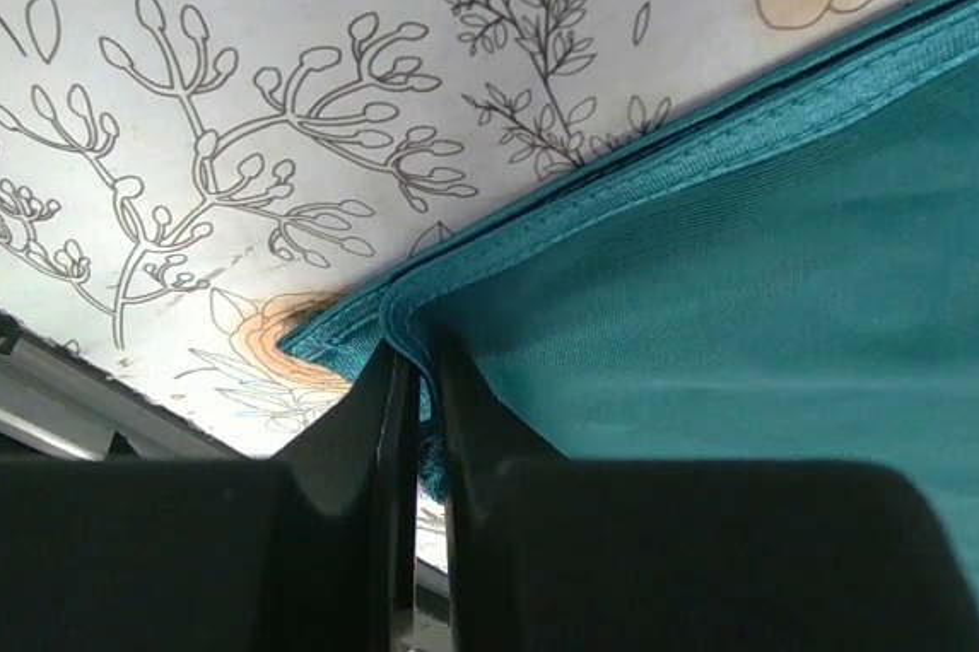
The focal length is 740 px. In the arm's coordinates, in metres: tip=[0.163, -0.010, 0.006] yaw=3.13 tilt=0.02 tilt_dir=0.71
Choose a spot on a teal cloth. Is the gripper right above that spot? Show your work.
Teal cloth: pixel (843, 277)
Going straight down, the gripper lands at: (426, 342)
Offset right in the picture ≈ 0.073 m
Offset up in the picture ≈ 0.026 m
Picture right, in the arm's axes = (cos(yaw), sin(yaw)) = (cos(3.13), sin(3.13)) = (-1.000, 0.012)
Picture up, in the arm's axes = (-sin(yaw), cos(yaw)) = (-0.012, -1.000)
Move = offset right × picture right + offset up × picture up = 0.073 × (-1.000, 0.012) + 0.026 × (-0.012, -1.000) = (-0.073, -0.025) m
New position = tip + move = (0.163, -0.010) + (-0.073, -0.025) = (0.090, -0.035) m
Length of the move = √((-0.073)² + (-0.025)²) = 0.077 m
Lined up (within 0.02 m)? 0.077 ≥ 0.02, so no
